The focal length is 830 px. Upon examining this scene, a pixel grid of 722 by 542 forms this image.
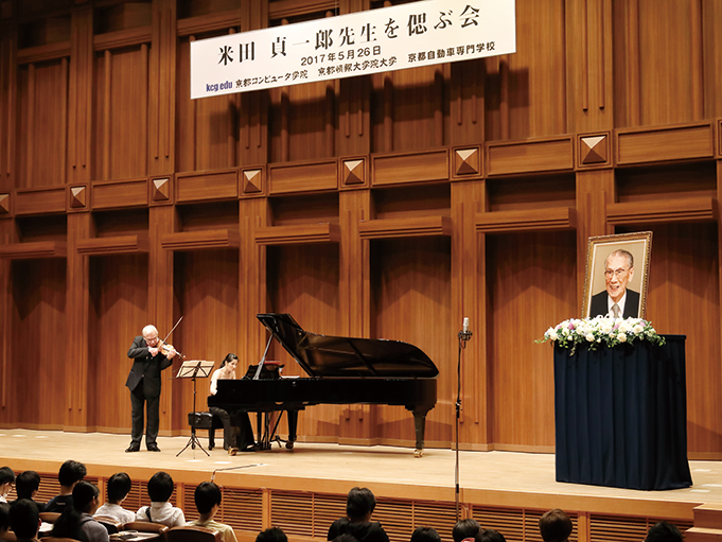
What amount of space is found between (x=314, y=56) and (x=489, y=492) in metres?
5.60

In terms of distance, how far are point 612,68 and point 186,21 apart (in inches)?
209

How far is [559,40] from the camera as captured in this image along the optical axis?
8.58 m

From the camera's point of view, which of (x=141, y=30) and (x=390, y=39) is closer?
(x=390, y=39)

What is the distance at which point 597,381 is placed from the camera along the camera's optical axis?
228 inches

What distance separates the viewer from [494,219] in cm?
854

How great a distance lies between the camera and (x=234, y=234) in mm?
9780

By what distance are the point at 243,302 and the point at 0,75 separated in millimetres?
5141

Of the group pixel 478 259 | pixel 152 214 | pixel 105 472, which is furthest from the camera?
pixel 152 214

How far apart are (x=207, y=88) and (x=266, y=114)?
778mm

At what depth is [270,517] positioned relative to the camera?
6.24 m

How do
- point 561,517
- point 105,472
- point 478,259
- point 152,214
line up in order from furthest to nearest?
point 152,214, point 478,259, point 105,472, point 561,517

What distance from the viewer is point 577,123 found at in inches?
331

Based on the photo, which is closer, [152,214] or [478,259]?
[478,259]

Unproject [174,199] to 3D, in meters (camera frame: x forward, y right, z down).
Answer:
(10.24, -2.30, -0.88)

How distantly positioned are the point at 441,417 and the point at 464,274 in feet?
5.11

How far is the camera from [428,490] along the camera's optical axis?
18.8 ft

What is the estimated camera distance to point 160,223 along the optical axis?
10.3 m

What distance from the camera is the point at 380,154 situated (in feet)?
30.0

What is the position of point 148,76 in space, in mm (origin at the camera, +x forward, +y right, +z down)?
(10684, -2730, -2498)

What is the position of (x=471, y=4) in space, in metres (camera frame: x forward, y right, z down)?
(8.62, 1.15, -2.77)

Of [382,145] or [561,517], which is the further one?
[382,145]

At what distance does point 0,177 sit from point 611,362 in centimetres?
897
